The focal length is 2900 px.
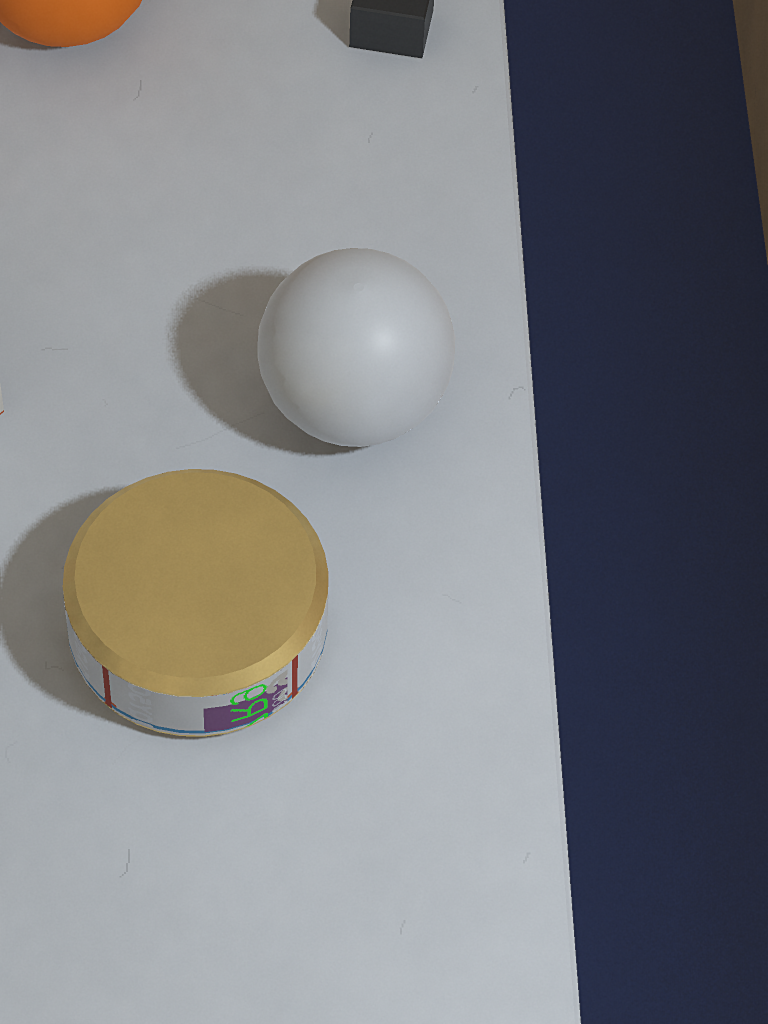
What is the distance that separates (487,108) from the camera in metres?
1.08

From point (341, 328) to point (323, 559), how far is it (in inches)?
2.99

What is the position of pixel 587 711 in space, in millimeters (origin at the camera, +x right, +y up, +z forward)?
(132, -129, 1881)

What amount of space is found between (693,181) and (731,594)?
35.4 centimetres

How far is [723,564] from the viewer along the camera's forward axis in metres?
1.95

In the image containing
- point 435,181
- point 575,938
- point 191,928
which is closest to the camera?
point 191,928

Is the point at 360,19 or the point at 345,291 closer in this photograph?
the point at 345,291

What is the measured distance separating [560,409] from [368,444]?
104.6cm

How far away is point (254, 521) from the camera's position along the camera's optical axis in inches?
36.81

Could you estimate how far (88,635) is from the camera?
0.91 metres

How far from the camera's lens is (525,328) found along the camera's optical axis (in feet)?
3.36

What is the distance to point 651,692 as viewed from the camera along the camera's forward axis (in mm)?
1890

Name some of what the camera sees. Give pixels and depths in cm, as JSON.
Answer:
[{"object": "ball", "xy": [356, 347], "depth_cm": 94.3}]

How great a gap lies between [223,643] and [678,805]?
3.204 feet

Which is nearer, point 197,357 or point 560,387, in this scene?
point 197,357

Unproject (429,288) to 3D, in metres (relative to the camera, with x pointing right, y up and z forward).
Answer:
(0.015, 0.074, 0.964)

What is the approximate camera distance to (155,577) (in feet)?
3.03

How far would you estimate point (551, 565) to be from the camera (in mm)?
1940
